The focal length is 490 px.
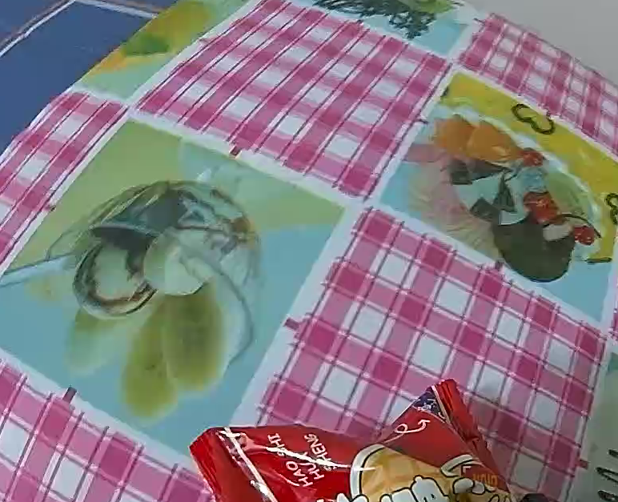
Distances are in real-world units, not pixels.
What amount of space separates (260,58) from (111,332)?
0.524 ft

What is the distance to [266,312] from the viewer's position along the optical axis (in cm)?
17.7

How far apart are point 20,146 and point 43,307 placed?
0.304ft

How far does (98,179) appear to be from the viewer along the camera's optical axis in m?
0.200

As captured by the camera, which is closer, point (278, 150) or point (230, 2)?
point (278, 150)

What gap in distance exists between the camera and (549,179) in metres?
0.229

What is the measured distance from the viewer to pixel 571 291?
198mm

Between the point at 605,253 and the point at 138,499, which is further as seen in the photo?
the point at 605,253

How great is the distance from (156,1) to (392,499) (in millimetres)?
309

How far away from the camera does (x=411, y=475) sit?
89 millimetres

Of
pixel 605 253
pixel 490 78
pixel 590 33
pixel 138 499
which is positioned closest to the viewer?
pixel 138 499

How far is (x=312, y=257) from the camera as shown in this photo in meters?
0.191

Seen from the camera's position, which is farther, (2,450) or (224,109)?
(224,109)

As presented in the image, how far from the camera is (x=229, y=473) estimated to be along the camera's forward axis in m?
0.094

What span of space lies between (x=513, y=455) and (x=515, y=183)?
0.129 m

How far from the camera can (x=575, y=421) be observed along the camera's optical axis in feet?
0.551

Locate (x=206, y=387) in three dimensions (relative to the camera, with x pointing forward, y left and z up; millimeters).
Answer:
(160, 36, -44)

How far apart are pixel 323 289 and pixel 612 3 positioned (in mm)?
285

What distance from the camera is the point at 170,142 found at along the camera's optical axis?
0.213 meters

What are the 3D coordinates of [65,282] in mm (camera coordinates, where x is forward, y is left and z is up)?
(174, 94, -7)

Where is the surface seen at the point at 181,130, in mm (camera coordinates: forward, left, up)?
(217, 59, 57)

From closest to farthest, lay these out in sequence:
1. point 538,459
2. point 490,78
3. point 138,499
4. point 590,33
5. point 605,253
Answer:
point 138,499
point 538,459
point 605,253
point 490,78
point 590,33

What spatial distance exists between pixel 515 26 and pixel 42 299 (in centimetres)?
32.6
